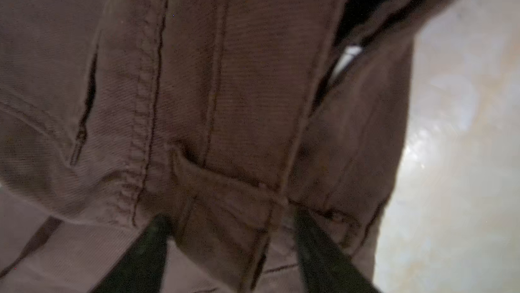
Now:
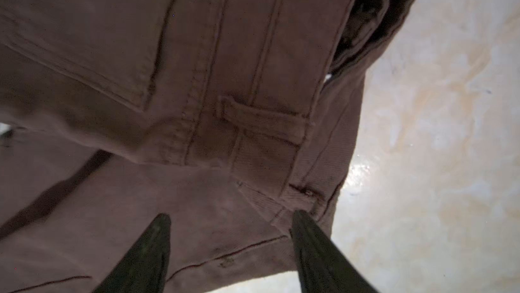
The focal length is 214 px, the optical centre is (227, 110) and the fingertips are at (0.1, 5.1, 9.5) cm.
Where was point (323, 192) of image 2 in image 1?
[358, 215]
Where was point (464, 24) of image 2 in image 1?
out of view
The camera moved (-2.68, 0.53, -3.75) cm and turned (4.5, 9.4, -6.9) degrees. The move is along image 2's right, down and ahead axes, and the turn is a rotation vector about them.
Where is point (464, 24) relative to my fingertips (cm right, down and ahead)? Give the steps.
Match in image 1: out of view, so can't triangulate
Estimated depth ~ 13.9 cm
Right of the camera ~ 15.5 cm
Down from the camera ~ -5.2 cm
From the fingertips = (right, down, depth) - fingertips = (15.5, -5.2, 13.9) - (0.1, 5.1, 9.5) = (15.4, -10.3, 4.4) cm
Is that point where the fingertips would close? no
